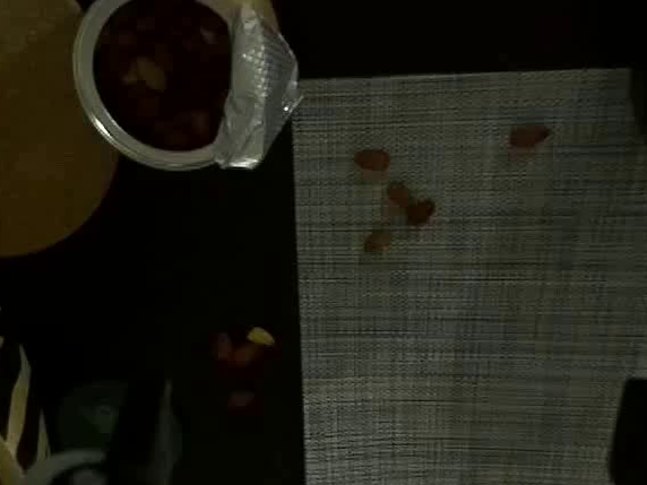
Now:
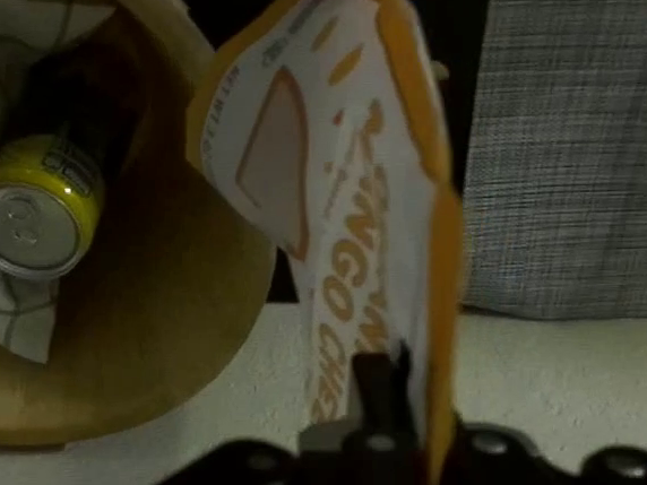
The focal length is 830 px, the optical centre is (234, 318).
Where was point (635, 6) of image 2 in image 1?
[435, 286]
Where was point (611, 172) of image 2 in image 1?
[449, 427]
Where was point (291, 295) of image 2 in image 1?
out of view
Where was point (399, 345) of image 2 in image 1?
moved
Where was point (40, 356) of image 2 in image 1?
out of view
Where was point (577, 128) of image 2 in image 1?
[407, 388]
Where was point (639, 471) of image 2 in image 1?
on the gripper
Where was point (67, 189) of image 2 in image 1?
out of view
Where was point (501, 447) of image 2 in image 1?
on the gripper
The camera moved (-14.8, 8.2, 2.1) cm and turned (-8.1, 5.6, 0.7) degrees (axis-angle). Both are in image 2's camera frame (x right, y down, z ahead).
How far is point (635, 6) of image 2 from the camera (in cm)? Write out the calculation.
In image 1: (435, 286)
Lens distortion: small
Corrected for the turn = (435, 286) rotated by (8.1, -5.6, -0.7) degrees = (352, 167)
Shift in x = 352 - 635 = -283 px
Pixels from centre = 352 - 234 = 118 px
Depth = (focal length × move right - pixels from centre × move ahead) / shift = (830 × (-14.8) - 118 × 2.1) / (-283) = (-12284 - 247.8) / (-283) = -12531.8 / (-283) = 44.3 cm
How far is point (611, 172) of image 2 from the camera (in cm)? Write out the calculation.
In image 1: (449, 427)
Lens distortion: small
Corrected for the turn = (449, 427) rotated by (8.1, -5.6, -0.7) degrees = (363, 306)
Shift in x = 363 - 611 = -248 px
Pixels from centre = 363 - 234 = 129 px
Depth = (focal length × move right - pixels from centre × move ahead) / shift = (830 × (-14.8) - 129 × 2.1) / (-248) = (-12284 - 270.9) / (-248) = -12554.9 / (-248) = 50.6 cm
